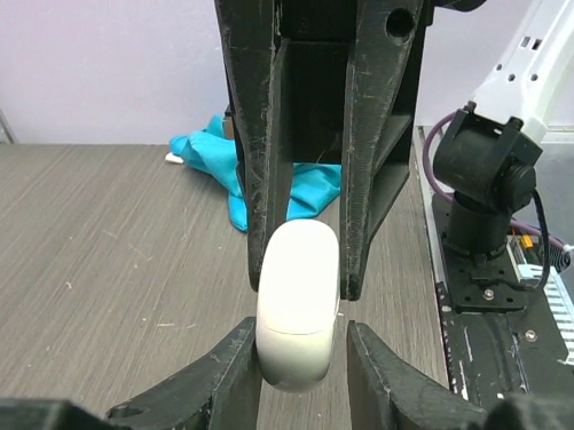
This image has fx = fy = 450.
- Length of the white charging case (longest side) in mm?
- 47 mm
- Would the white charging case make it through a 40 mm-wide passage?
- Yes
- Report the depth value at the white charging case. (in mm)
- 115 mm
